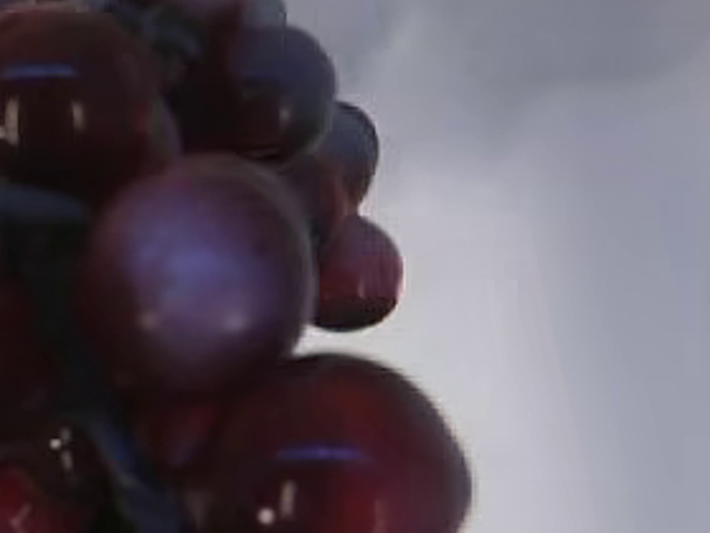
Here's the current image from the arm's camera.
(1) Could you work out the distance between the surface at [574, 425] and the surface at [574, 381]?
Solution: 1.0 centimeters.
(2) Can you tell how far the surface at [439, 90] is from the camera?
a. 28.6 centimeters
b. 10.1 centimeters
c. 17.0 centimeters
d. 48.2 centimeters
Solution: a. 28.6 centimeters
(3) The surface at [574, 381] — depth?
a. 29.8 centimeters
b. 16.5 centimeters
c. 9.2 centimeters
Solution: a. 29.8 centimeters
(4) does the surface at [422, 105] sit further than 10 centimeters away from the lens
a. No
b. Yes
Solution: b. Yes
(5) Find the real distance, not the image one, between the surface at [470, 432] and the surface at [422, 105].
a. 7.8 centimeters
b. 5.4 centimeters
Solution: a. 7.8 centimeters
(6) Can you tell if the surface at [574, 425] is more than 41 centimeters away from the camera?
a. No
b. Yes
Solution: a. No
